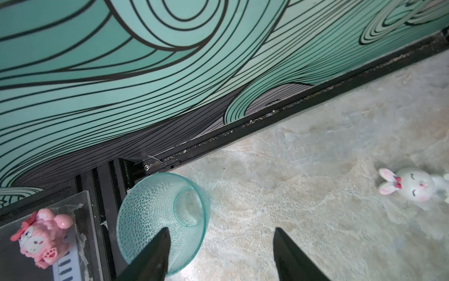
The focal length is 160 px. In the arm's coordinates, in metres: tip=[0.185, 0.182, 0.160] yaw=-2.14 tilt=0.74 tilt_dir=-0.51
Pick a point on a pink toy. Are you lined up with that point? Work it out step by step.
Pink toy: at (41, 233)
Going straight down, the gripper lands at: (225, 208)
Offset right in the image ≈ -0.242 m
Offset up in the image ≈ -0.023 m
Image right, in the arm's axes = (cos(yaw), sin(yaw)) = (cos(-2.14), sin(-2.14)) = (-0.539, -0.842)
Image up, in the arm's axes = (-sin(yaw), cos(yaw)) = (0.842, -0.539)
Move = offset right × image right + offset up × image up = -0.242 × (-0.539, -0.842) + (-0.023) × (0.842, -0.539) = (0.111, 0.216) m
Goal = tip + move = (0.185, 0.182) + (0.111, 0.216) = (0.296, 0.398) m
Length of the move = √(0.111² + 0.216²) = 0.243 m
Lined up (within 0.02 m)? 0.243 ≥ 0.02, so no
